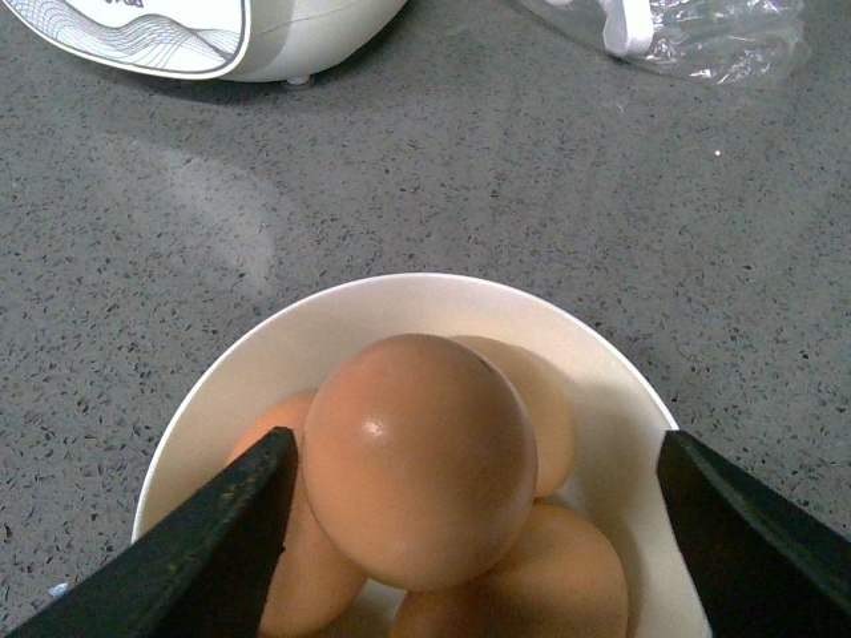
[INFO] the orange-brown egg near x=533, y=378 left/right from fingers: right by 0.018 m
[INFO] the white bowl near x=285, y=358 left-right relation to gripper: left
[INFO] forward gap from the gripper tips along the gripper's pointing direction to the white bowl near x=285, y=358: 0.039 m
